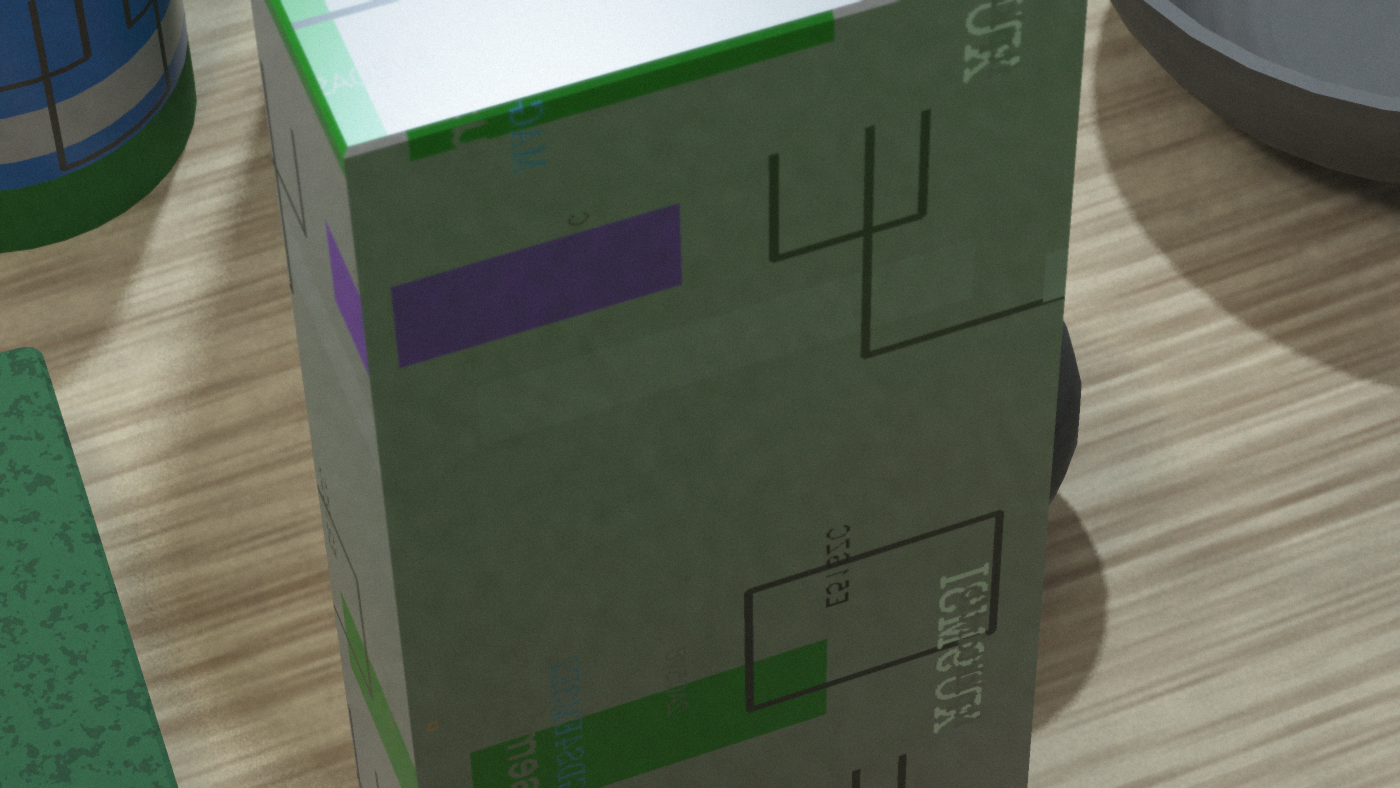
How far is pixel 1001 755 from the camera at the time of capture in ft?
1.846

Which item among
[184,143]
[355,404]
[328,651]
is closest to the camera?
[355,404]

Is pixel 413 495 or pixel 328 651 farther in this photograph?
pixel 328 651

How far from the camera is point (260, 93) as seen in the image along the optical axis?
0.713 metres

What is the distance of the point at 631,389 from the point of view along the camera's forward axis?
18.75 inches

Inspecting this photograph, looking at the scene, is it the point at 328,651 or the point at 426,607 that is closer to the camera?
the point at 426,607

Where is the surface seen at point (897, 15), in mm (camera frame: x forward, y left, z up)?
(447, -21, 41)

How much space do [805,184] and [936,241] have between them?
0.023 metres

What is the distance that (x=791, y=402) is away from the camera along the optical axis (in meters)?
0.489

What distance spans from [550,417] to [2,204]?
0.231 metres

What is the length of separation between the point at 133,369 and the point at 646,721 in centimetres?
17.6

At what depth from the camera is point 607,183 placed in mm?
449

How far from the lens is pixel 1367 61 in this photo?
708mm

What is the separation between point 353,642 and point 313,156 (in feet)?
0.342

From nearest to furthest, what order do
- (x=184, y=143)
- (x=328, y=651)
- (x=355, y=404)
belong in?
(x=355, y=404), (x=328, y=651), (x=184, y=143)

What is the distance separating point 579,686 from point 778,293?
0.068m

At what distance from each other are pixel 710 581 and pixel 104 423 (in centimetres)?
18.5

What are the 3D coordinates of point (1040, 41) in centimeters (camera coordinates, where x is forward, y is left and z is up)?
(45.8, -3.8, 3.9)

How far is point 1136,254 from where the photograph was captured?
685mm

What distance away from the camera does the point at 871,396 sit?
1.620ft

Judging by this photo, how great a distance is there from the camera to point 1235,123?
674 millimetres

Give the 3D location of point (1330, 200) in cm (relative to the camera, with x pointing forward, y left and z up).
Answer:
(69.3, -10.6, 3.3)

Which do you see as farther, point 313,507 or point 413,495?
point 313,507
